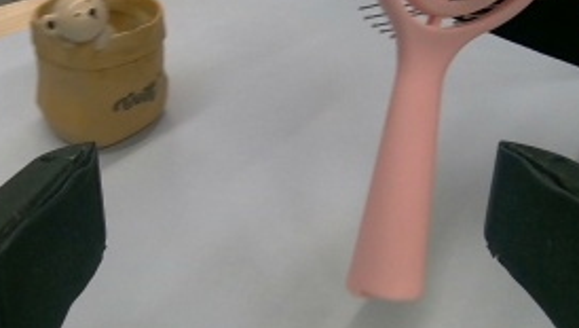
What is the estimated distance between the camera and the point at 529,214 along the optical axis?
0.281 ft

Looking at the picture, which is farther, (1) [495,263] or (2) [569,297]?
(1) [495,263]

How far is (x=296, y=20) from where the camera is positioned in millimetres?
459

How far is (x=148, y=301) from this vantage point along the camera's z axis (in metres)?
0.221

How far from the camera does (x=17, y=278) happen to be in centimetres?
6.3

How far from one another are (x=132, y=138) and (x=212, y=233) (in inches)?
3.71

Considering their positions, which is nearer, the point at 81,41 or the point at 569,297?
the point at 569,297

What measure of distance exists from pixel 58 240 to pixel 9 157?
23.8cm

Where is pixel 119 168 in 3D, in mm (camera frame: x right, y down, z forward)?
(-107, 3, 279)

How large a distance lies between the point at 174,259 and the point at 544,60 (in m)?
0.414

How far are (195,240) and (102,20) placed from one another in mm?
128

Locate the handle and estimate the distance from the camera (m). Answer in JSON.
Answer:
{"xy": [406, 170], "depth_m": 0.175}

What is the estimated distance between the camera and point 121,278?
226 mm

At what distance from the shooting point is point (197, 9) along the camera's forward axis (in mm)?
446

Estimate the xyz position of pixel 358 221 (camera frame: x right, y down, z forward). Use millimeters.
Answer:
(40, 34, 281)

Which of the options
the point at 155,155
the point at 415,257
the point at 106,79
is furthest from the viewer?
the point at 155,155

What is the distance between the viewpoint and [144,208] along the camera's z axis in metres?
0.260

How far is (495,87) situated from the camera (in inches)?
16.43
